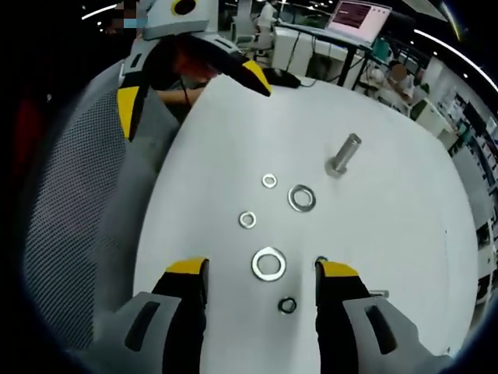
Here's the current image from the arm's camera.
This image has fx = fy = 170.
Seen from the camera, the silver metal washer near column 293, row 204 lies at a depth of 7 inches.
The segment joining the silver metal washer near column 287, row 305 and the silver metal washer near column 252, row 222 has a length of 4 inches.
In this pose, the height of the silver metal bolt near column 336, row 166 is 3 inches.
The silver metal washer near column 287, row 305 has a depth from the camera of 5 inches.
